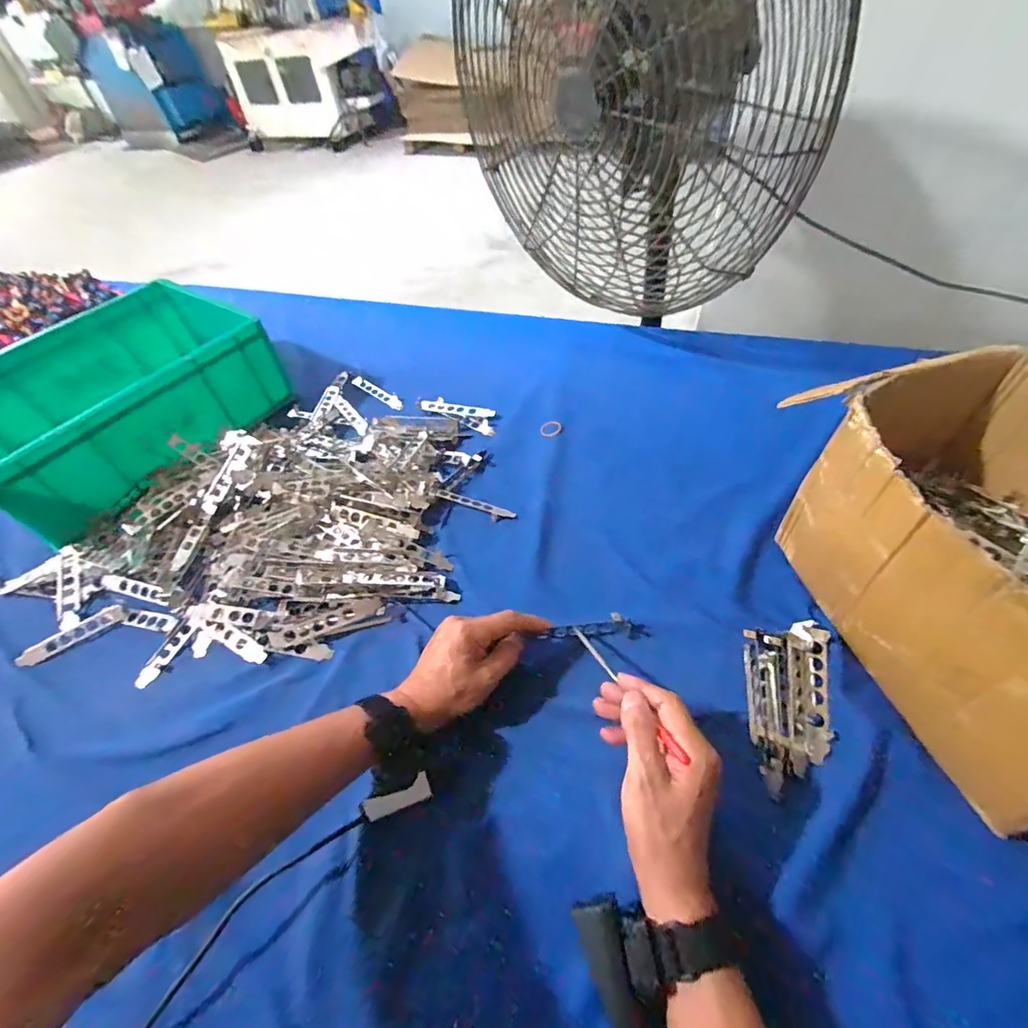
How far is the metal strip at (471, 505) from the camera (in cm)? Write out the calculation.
Edge pixels: (437, 491), (515, 519)
Physical size ≈ 10.6 cm
Size in pixels = √((515 − 437)² + (519 − 491)²) = 83 px
Focal length ≈ 490 px
Distance from the camera = focal length × physical size ÷ size in pixels = 490 × 10.6 ÷ 83 = 62.6 cm
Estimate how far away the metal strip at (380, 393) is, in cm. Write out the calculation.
Edge pixels: (353, 376), (403, 408)
Physical size ≈ 9.7 cm
Size in pixels = √((403 − 353)² + (408 − 376)²) = 59 px
Distance from the camera = focal length × physical size ÷ size in pixels = 490 × 9.7 ÷ 59 = 80.6 cm
